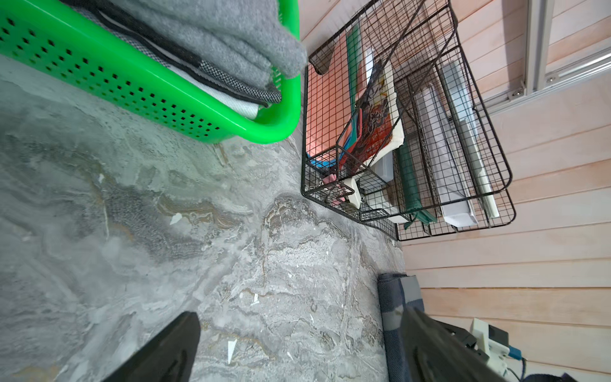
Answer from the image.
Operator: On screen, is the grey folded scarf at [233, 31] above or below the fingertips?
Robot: above
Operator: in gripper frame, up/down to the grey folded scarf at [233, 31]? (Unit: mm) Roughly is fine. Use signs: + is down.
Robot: -116
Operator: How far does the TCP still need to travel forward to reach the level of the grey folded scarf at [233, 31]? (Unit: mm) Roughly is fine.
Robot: 120
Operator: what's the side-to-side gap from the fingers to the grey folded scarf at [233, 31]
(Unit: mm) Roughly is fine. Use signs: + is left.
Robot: 47
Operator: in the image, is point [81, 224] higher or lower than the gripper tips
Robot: higher
